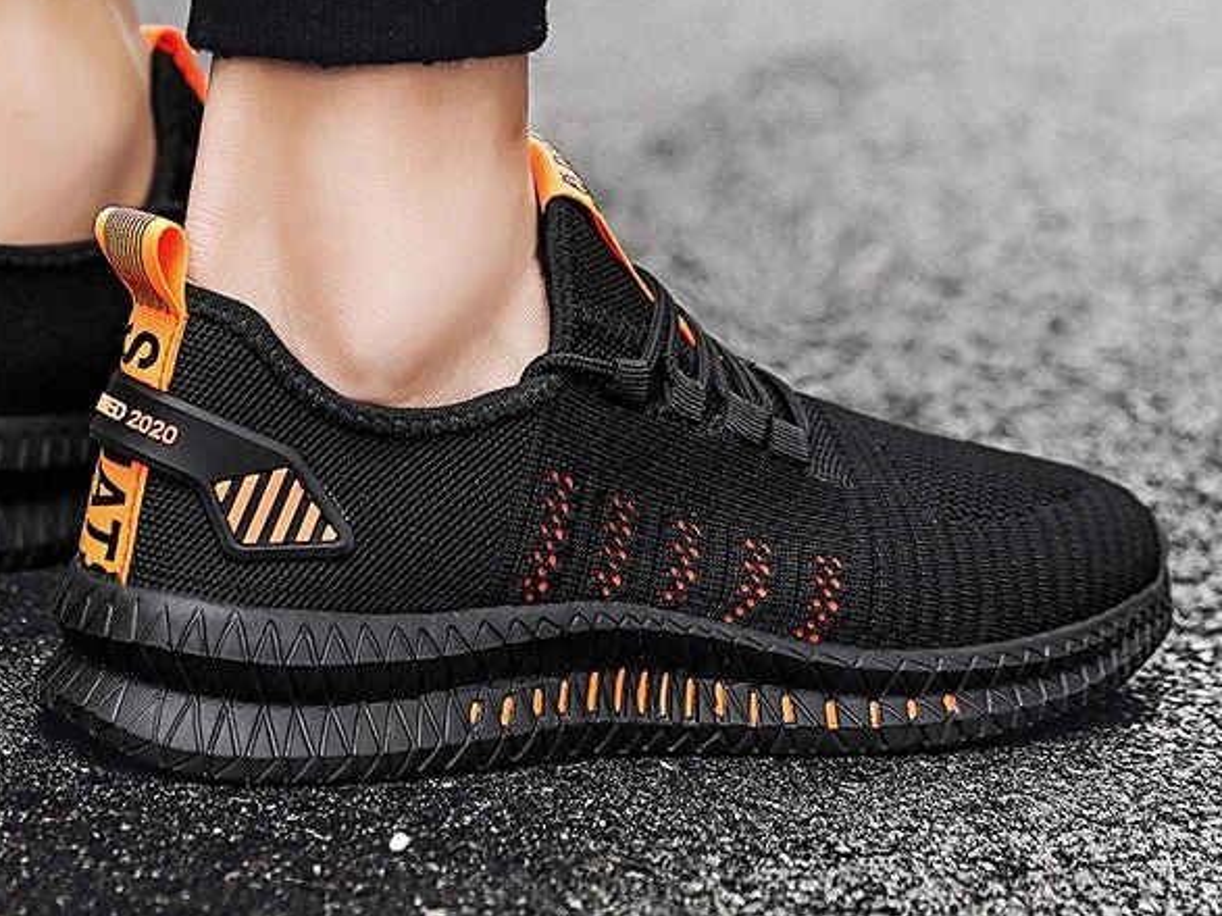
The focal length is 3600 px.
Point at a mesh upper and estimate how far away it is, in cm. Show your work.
Position in the image: (648, 500)
Endpoints: (157, 475), (1156, 558)
Size in pixels = √((1156 - 157)² + (558 - 475)²) = 1002 px
Real size ≈ 25.7 cm
Distance = focal length · real size / size in pixels = 3600 · 25.7 / 1002 = 92.3 cm
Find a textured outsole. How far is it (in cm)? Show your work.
Position in the image: (538, 688)
Endpoints: (38, 688), (1162, 638)
Size in pixels = √((1162 - 38)² + (688 - 638)²) = 1125 px
Real size ≈ 28.1 cm
Distance = focal length · real size / size in pixels = 3600 · 28.1 / 1125 = 89.9 cm
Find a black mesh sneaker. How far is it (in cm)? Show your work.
Position in the image: (563, 552)
Endpoints: (88, 527), (1162, 586)
Size in pixels = √((1162 - 88)² + (586 - 527)²) = 1076 px
Real size ≈ 27.2 cm
Distance = focal length · real size / size in pixels = 3600 · 27.2 / 1076 = 91.0 cm
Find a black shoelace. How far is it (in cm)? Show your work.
Position in the image: (702, 379)
Endpoints: (561, 357), (804, 431)
Size in pixels = √((804 - 561)² + (431 - 357)²) = 254 px
Real size ≈ 6.7 cm
Distance = focal length · real size / size in pixels = 3600 · 6.7 / 254 = 95.0 cm
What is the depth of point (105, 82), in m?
1.043
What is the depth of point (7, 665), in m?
0.945
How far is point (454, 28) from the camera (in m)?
0.886
